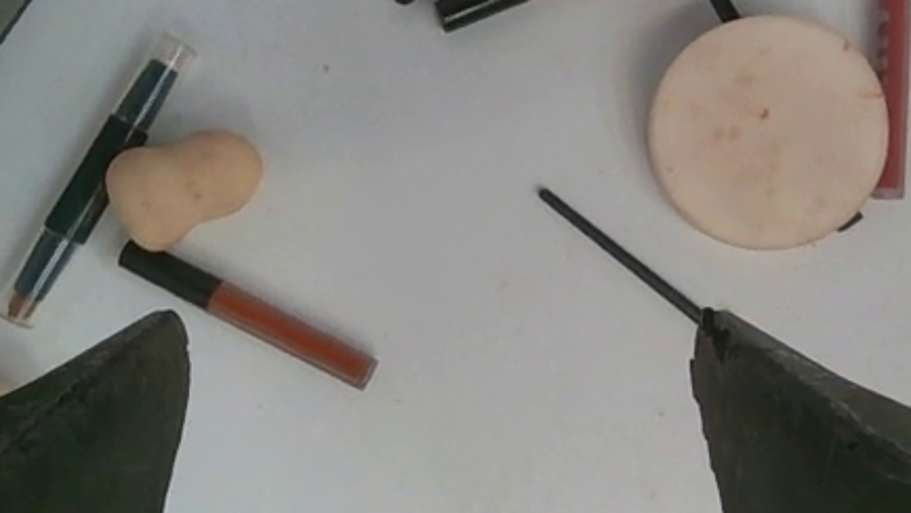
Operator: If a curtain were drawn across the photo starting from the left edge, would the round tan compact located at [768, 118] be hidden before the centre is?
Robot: no
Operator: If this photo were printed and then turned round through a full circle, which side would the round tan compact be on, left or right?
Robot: right
